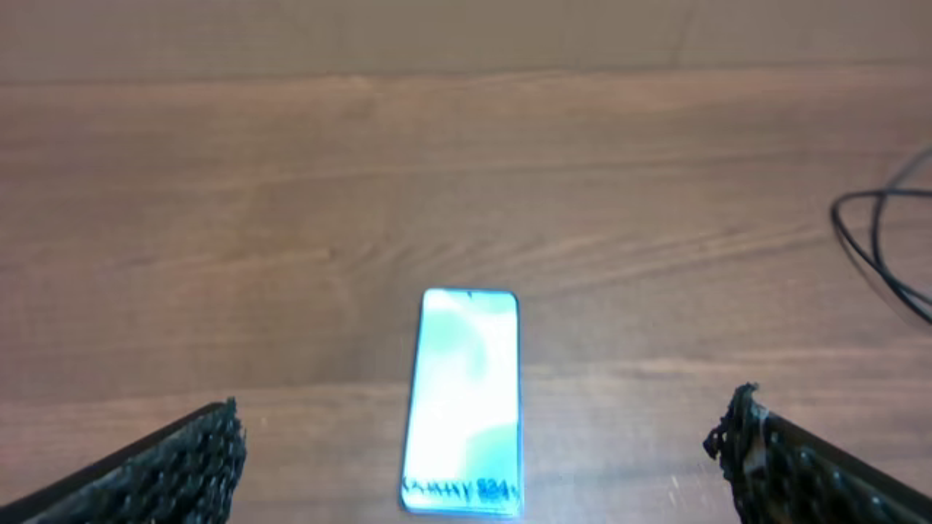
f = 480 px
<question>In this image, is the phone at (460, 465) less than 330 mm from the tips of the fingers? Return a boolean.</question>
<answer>true</answer>
